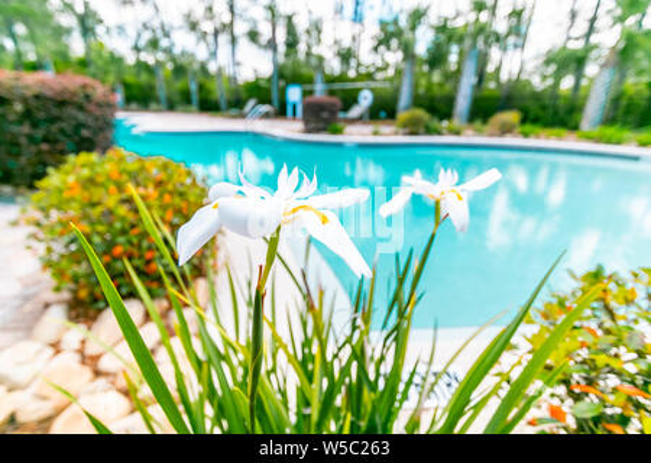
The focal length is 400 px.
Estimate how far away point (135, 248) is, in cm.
75.3
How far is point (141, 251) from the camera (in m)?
0.760
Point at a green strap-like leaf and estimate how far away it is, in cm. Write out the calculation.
Location: (135, 340)
Opposite edges: (73, 224), (183, 433)
Size in pixels = √((183 - 73)² + (433 - 224)²) = 236 px
True size ≈ 14.5 cm
Distance from the camera = focal length · true size / size in pixels = 400 · 14.5 / 236 = 24.6 cm
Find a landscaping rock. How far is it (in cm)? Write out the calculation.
Location: (96, 408)
Opposite edges: (49, 428), (128, 400)
Size in pixels = √((128 - 49)² + (428 - 400)²) = 84 px
True size ≈ 11.9 cm
Distance from the camera = focal length · true size / size in pixels = 400 · 11.9 / 84 = 56.7 cm
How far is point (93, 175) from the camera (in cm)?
78.4
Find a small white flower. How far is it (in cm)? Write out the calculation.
Location: (274, 214)
Opposite edges: (193, 216), (365, 200)
Size in pixels = √((365 - 193)² + (216 - 200)²) = 173 px
True size ≈ 7.7 cm
Distance from the camera = focal length · true size / size in pixels = 400 · 7.7 / 173 = 17.8 cm
